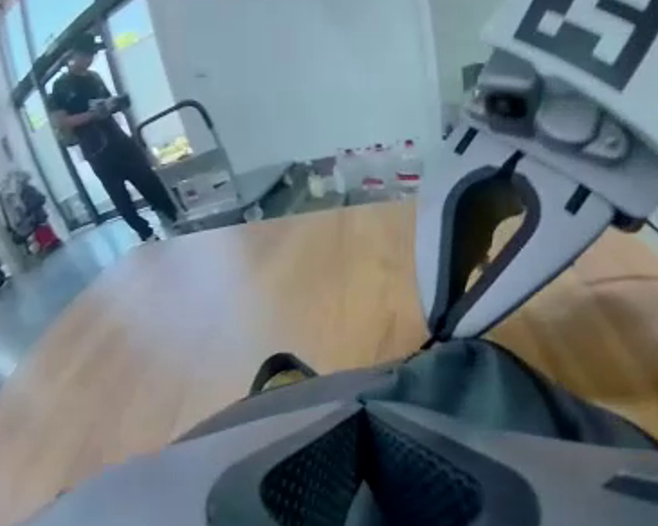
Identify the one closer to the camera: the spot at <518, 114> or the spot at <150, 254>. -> spot at <518, 114>
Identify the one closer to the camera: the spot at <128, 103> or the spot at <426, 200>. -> spot at <426, 200>
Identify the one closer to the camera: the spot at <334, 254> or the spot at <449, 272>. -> spot at <449, 272>
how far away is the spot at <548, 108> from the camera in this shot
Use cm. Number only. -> 8.1
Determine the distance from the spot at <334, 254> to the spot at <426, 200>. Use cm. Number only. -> 24.1
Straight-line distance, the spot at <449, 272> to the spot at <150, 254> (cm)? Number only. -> 63.3
